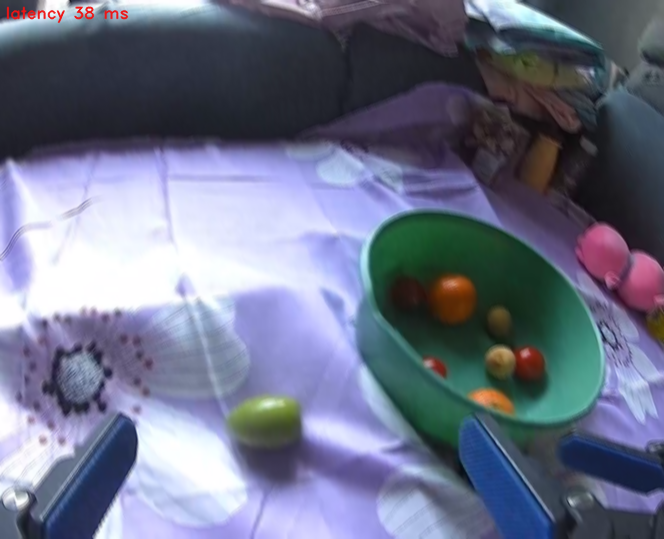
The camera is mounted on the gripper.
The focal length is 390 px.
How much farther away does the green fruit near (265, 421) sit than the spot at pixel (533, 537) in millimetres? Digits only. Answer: 143
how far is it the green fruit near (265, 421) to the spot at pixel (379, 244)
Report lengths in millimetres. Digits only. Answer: 152
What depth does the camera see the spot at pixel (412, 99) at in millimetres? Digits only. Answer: 578
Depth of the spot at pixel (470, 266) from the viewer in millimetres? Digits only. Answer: 345
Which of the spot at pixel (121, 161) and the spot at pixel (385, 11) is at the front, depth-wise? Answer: spot at pixel (121, 161)
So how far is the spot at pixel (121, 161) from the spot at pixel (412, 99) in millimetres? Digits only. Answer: 441
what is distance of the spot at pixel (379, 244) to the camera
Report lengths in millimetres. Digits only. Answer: 288
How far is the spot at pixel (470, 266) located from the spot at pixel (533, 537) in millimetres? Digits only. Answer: 302
